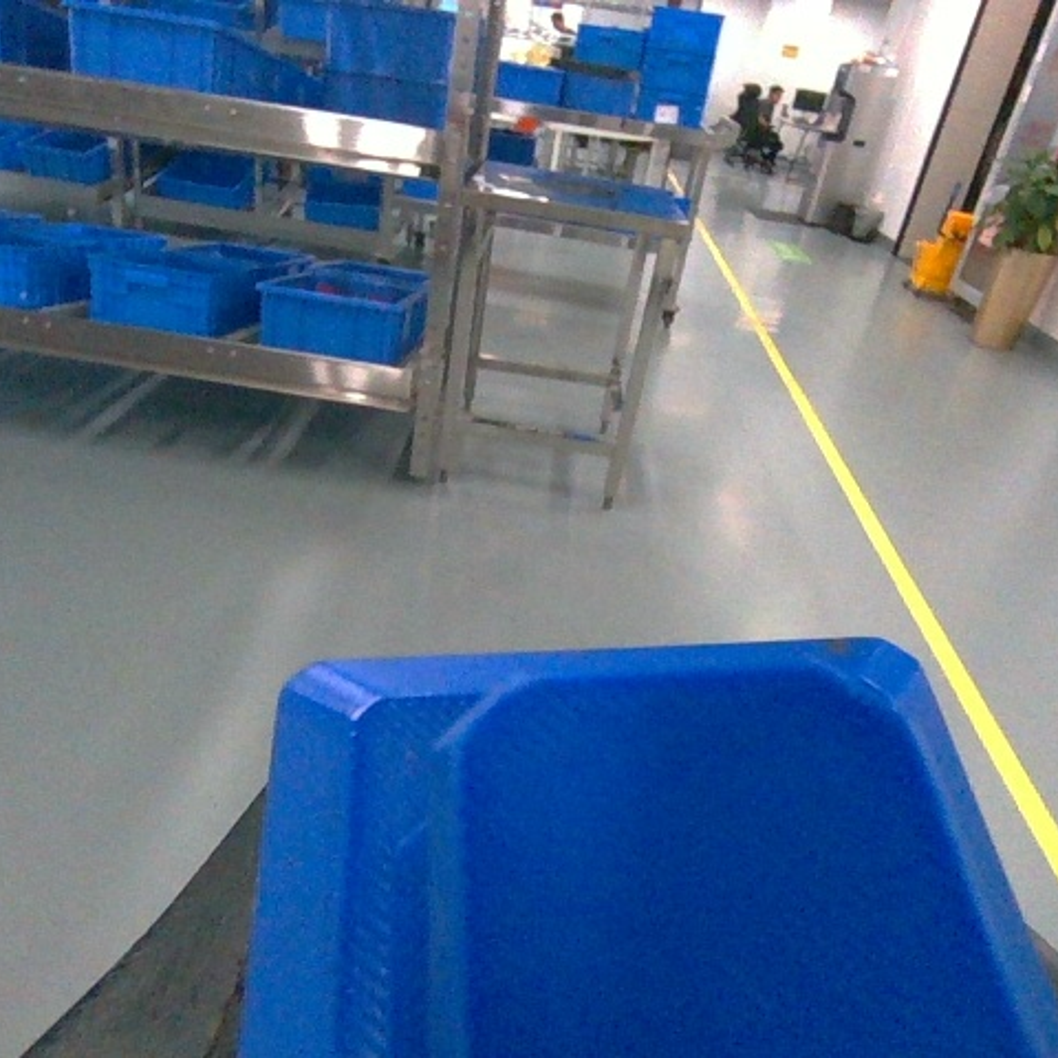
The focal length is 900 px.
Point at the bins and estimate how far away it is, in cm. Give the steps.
Location: (344, 309)
Opposite edges: (261, 302), (423, 320)
Apparent size = sqrt((423 - 261)**2 + (320 - 302)**2) = 163 px
Actual size ~ 41.4 cm
Distance = focal length * actual size / apparent size = 900 * 41.4 / 163 = 228.6 cm
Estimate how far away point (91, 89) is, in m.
1.904
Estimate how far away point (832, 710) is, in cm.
6.3
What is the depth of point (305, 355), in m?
2.156
